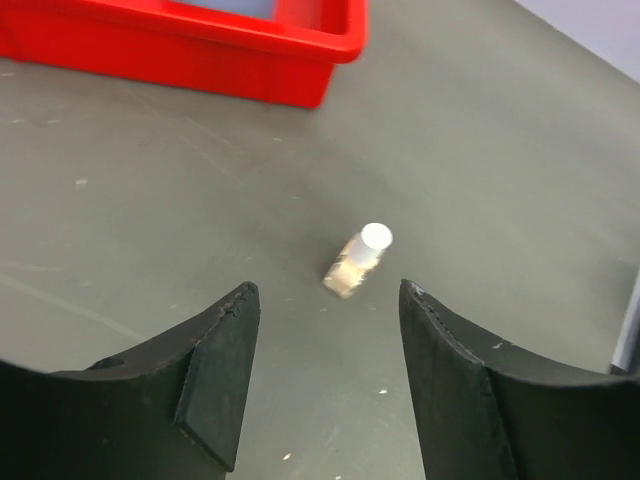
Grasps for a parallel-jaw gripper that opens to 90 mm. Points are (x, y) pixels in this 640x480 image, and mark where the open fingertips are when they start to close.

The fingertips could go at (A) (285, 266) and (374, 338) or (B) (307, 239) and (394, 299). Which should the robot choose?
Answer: B

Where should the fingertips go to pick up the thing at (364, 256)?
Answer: [[331, 239], [382, 281]]

